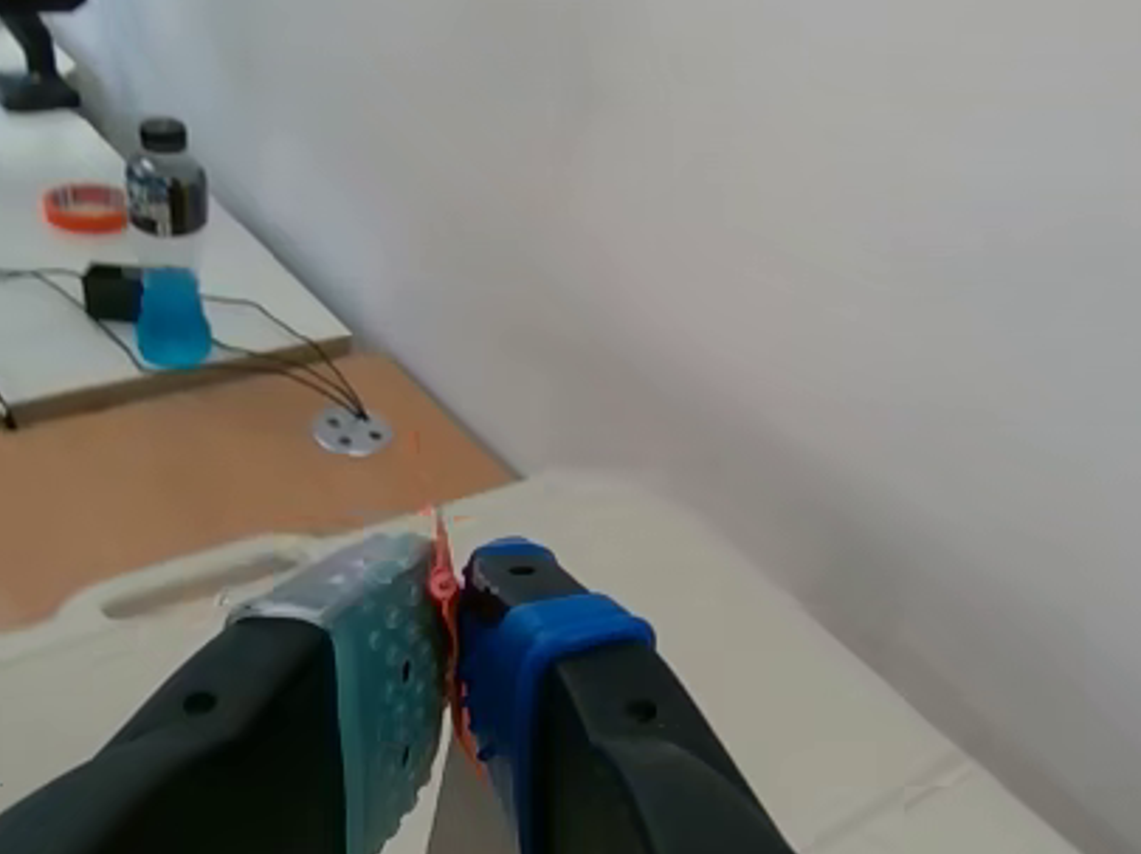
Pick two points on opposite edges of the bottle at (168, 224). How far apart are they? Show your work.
Real span ≈ 22.8 cm
Endpoints: (166, 119), (171, 367)
Apparent span = √((171 − 166)² + (367 − 119)²) = 248 px
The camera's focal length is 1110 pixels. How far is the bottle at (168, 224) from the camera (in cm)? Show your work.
Depth = focal length × real span ÷ apparent span = 1110 × 22.8 ÷ 248 = 102.0 cm
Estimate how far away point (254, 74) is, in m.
1.190
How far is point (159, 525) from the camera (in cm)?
89.5
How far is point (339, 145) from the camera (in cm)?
109.6
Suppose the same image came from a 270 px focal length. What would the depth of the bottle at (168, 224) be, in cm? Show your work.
Depth = focal length × real span ÷ apparent span = 270 × 22.8 ÷ 248 = 24.8 cm
